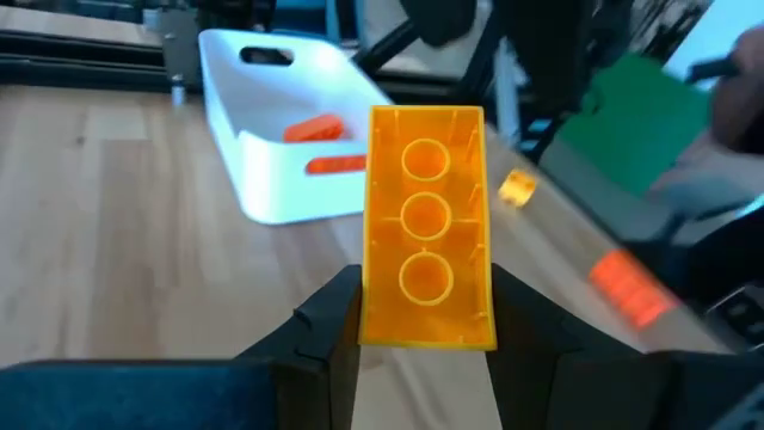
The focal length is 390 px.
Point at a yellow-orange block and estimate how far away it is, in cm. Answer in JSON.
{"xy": [427, 305], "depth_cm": 9.4}
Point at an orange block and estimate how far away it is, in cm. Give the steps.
Location: (325, 127)
Endpoints: (287, 129), (343, 126)
Apparent span = √((343 - 287)² + (129 - 126)²) = 56 px
Physical span ≈ 5.6 cm
Distance = focal length × physical span / apparent span = 390 × 5.6 / 56 = 39.0 cm
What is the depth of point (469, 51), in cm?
58.6
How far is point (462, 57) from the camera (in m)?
0.599
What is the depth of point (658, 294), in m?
0.340
